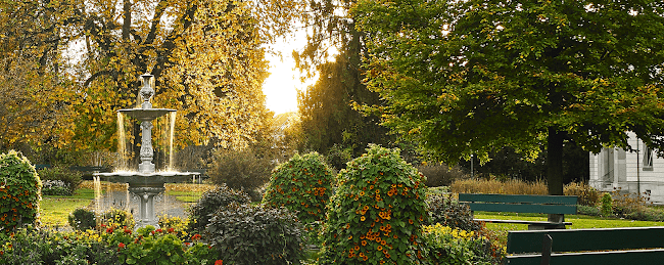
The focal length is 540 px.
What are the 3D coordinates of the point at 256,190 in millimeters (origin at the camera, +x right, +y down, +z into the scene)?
(-2629, 2039, 18953)

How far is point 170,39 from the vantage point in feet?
50.8

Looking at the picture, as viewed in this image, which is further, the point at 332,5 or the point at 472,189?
the point at 332,5

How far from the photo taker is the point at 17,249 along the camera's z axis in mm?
6145

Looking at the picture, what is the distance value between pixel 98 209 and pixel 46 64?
9.67 m

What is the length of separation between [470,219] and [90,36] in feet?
39.4

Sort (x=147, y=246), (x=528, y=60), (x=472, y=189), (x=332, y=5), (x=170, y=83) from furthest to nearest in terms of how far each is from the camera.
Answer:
(x=332, y=5)
(x=472, y=189)
(x=170, y=83)
(x=528, y=60)
(x=147, y=246)

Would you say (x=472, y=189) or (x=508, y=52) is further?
(x=472, y=189)

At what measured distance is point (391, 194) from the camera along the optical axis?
5.46 meters

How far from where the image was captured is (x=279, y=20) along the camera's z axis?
1762cm

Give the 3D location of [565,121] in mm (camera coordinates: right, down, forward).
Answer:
(4967, -239, 11516)

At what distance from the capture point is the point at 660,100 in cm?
1156

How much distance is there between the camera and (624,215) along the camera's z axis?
55.5 ft

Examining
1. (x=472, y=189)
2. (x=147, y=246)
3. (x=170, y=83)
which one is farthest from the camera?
(x=472, y=189)

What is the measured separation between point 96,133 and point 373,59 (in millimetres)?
8577

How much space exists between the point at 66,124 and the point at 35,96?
1.18 meters

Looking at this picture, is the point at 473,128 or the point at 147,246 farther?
the point at 473,128

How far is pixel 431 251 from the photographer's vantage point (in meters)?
6.10

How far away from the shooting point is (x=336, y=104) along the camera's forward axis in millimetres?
24625

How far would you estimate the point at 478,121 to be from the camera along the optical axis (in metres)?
13.4

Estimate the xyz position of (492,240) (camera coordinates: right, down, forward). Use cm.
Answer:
(237, 159, 796)

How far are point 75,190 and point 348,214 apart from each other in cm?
1927

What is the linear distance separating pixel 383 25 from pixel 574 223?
23.3 feet
